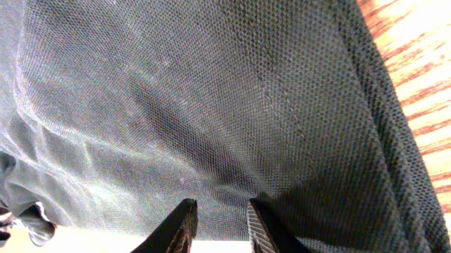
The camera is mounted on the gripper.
1. Report fingertip-to-cloth at (216, 102) range. Use metres. Tell me briefly.
Close to 0.048 metres.
